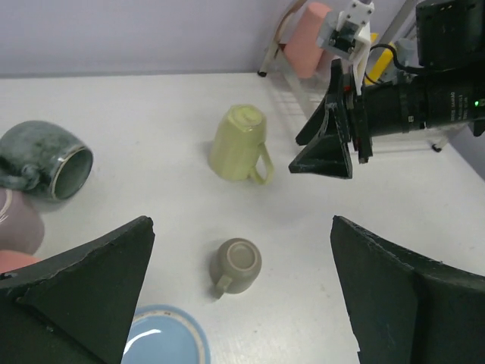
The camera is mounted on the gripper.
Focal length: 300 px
- tool tip to the mauve cup @ [20, 223] along axis: 3.5 in
- tool tip to the taupe cup @ [235, 269]: 9.2 in
- the light blue cup @ [165, 335] lateral displacement: left 2.9 in
- fingertips to the dark grey-green cup @ [46, 163] along approach axis: 6.1 in
